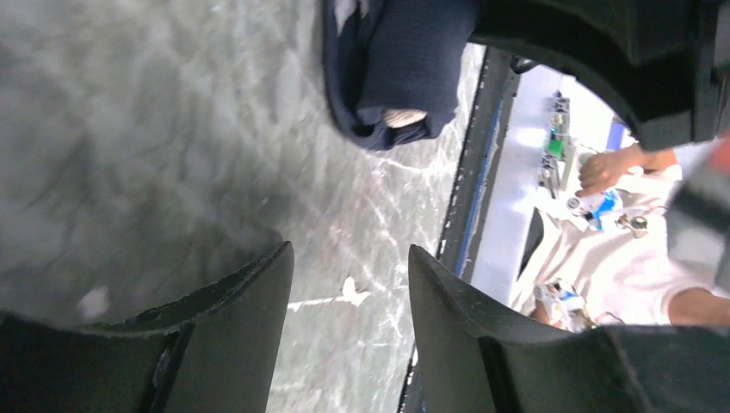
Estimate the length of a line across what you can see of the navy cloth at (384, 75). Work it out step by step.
Physical span ≈ 5.3 cm
Opposite edges: (325, 75), (459, 75)
Span in pixels = 459 - 325 = 134 px
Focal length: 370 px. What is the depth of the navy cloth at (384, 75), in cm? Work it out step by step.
Distance from the camera = focal length * physical span / span in pixels = 370 * 5.3 / 134 = 14.6 cm
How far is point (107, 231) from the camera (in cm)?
9.4
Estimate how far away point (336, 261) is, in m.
0.19
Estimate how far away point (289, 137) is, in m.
0.14
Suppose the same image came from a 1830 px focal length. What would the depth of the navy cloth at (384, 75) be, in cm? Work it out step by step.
Distance from the camera = focal length * physical span / span in pixels = 1830 * 5.3 / 134 = 72.4 cm
